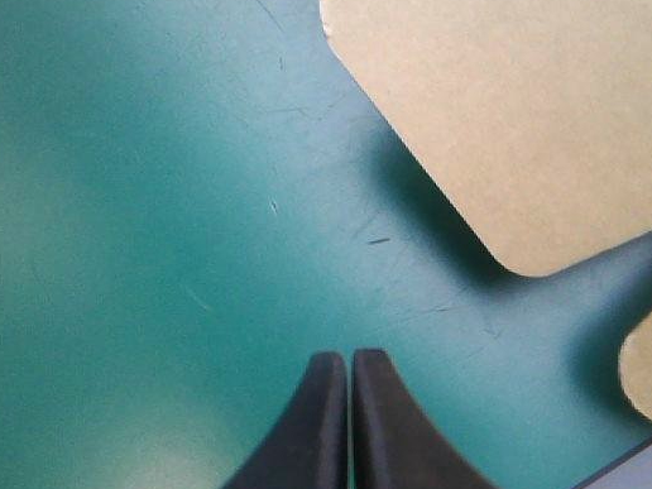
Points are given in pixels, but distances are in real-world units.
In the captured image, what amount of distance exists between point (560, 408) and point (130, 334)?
191 mm

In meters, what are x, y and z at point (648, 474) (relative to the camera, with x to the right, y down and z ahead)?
(0.132, 0.094, 0.256)

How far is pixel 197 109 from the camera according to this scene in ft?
0.993

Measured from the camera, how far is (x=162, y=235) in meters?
0.295

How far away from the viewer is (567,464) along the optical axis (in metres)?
0.258

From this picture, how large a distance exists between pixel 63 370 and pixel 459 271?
184 millimetres

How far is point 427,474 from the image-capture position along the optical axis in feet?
0.249

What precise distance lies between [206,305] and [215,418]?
5.0cm

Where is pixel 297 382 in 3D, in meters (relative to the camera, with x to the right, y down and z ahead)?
(-0.012, 0.061, 0.277)

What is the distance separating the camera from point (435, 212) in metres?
0.280

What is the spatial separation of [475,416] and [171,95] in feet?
0.672

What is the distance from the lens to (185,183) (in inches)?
11.71

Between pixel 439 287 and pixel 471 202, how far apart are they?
7.3cm

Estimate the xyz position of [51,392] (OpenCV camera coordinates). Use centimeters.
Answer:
(-12.4, 6.7, 29.0)

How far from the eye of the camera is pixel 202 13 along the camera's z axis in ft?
1.018

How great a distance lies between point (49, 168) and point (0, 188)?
0.026 meters

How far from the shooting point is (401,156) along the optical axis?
0.941ft

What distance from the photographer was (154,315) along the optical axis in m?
0.289
